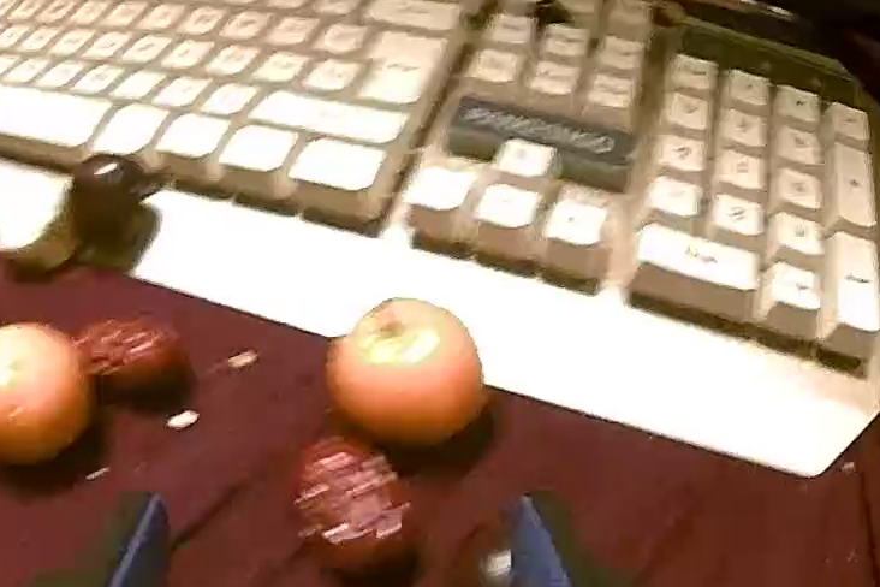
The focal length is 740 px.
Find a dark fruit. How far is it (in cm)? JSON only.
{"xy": [134, 356], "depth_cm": 17.9}
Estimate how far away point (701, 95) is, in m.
0.206
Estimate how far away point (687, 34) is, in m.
0.226
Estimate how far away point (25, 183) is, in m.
0.247
